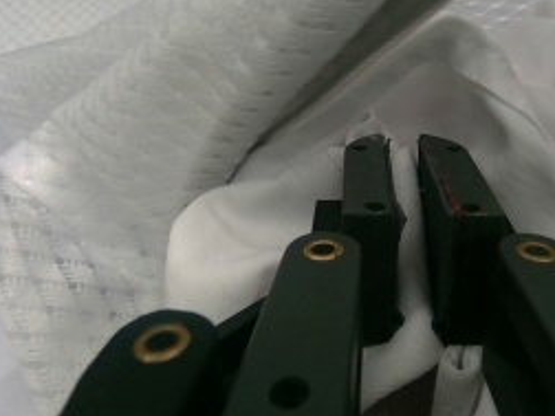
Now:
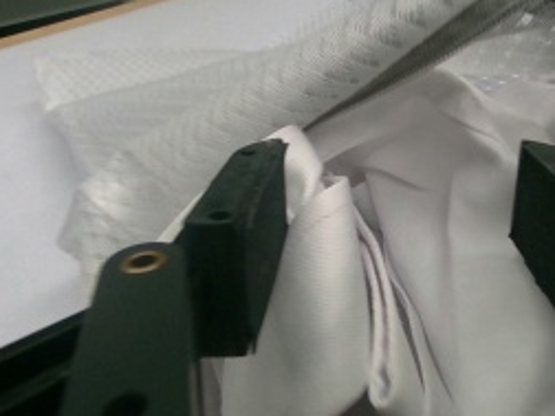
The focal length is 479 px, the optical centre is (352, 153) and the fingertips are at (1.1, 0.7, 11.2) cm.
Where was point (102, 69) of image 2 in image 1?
[36, 13]
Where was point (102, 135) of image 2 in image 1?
[30, 96]
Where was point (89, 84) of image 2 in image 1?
[18, 32]
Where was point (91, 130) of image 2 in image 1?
[17, 91]
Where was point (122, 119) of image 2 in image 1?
[54, 75]
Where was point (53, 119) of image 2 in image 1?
out of view
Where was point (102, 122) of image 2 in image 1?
[31, 79]
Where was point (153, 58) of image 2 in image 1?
out of view
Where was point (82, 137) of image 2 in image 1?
[6, 100]
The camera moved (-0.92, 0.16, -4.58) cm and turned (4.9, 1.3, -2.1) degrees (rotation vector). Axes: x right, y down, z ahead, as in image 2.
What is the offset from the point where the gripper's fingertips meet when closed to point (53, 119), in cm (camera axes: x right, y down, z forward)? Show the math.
In image 1: out of view, so can't triangulate
Depth ≈ 28.1 cm
Right of the camera ≈ -17.7 cm
Down from the camera ≈ -2.0 cm
Offset = (right, down, depth) − fingertips = (-17.7, -2.0, 28.1) − (1.1, 0.7, 11.2) = (-18.8, -2.7, 16.9) cm
Between the fingers? no
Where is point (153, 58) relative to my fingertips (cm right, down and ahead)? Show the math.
In image 1: out of view, so can't triangulate
Depth ≈ 31.5 cm
Right of the camera = (x − centre x) × depth / focal length = (153 − 352) × 31.5 / 479 = -13.1 cm
Down from the camera = (y − centre y) × depth / focal length = (58 − 153) × 31.5 / 479 = -6.2 cm
Offset = (right, down, depth) − fingertips = (-13.1, -6.2, 31.5) − (1.1, 0.7, 11.2) = (-14.2, -6.9, 20.3) cm
Between the fingers? no
